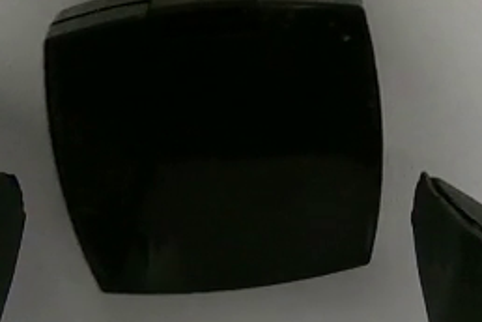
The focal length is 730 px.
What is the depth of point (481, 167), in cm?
17.8
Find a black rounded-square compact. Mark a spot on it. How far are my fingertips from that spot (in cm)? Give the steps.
Where the fingertips would meet: at (216, 192), depth ≈ 14.9 cm
Black rounded-square compact: at (213, 133), depth ≈ 14.7 cm
Forward = object depth - fingertip depth = 14.7 - 14.9 = -0.2 cm
Right of the fingertips ≈ 0.0 cm
Down from the fingertips ≈ -1.2 cm
Distance = sqrt(forward^2 + right^2 + down^2) = sqrt((-0.2)^2 + 0.0^2 + (-1.2)^2) = 1.2 cm
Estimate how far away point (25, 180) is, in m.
0.17
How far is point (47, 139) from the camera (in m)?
0.17
